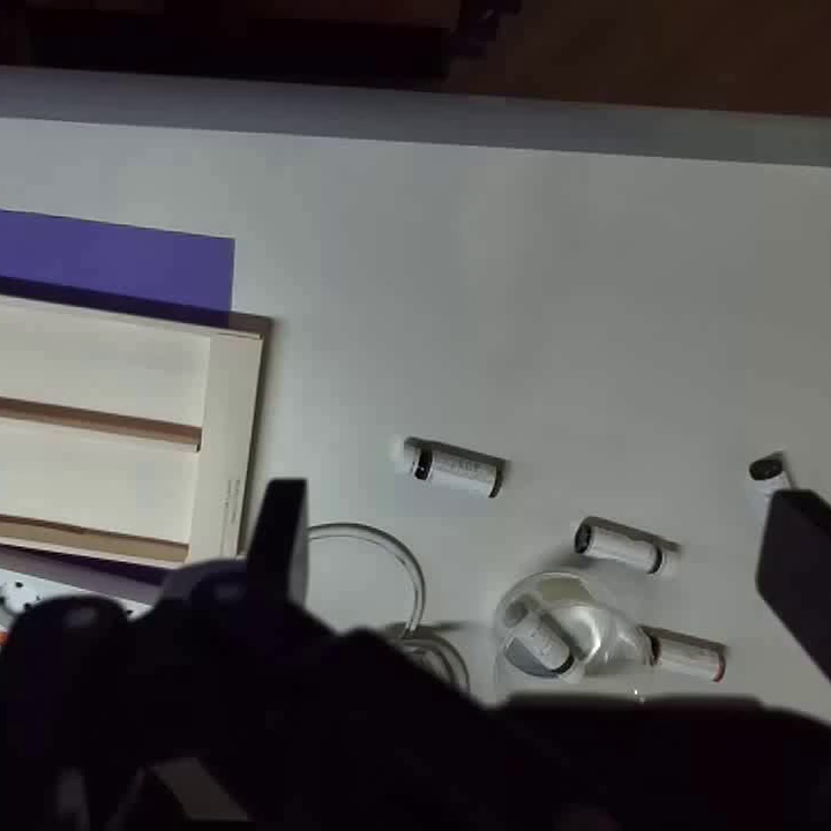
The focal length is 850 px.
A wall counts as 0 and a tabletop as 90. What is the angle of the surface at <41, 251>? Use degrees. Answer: 88
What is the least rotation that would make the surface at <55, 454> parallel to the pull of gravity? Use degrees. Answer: 88
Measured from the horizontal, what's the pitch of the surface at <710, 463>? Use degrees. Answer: 0
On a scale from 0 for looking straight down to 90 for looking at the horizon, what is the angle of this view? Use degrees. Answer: 16
